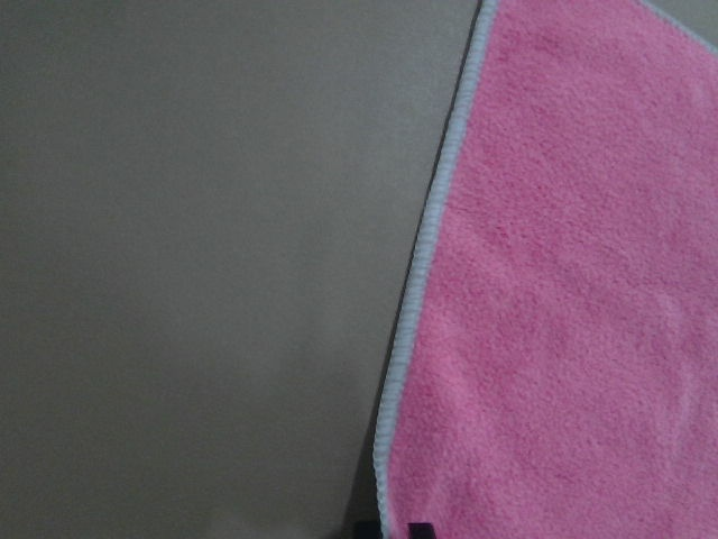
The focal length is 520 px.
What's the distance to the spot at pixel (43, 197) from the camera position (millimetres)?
About 136 mm.

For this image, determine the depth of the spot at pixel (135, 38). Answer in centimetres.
The spot at pixel (135, 38) sits about 14.9 cm away.

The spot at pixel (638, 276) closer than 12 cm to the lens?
no

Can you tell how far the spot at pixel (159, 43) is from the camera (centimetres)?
Looks like 15.1 cm.

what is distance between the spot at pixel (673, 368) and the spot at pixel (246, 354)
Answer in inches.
Estimated: 6.5 in.

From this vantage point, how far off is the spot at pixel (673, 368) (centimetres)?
I'd say 20.3 cm.

